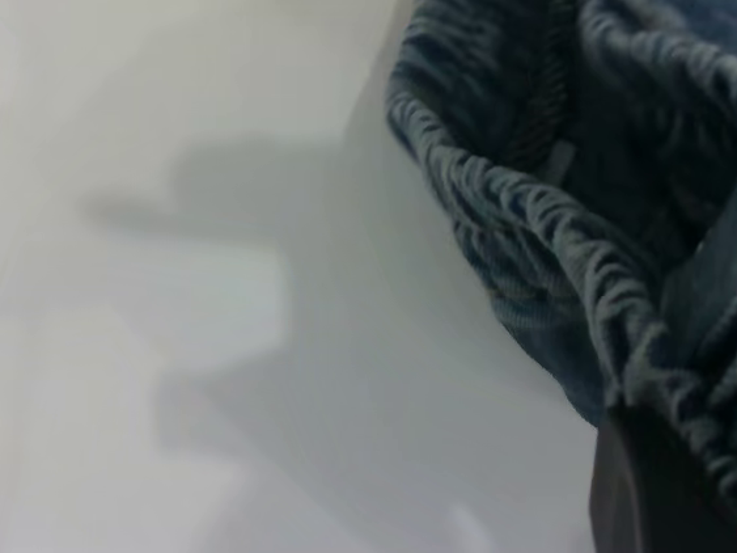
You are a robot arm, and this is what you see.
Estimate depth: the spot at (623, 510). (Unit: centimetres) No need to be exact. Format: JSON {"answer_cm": 11}
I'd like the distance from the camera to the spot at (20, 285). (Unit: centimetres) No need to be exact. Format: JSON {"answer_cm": 22}
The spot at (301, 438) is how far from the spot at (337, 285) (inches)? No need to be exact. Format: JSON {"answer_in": 2}
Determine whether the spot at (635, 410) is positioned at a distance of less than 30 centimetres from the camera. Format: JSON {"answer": true}
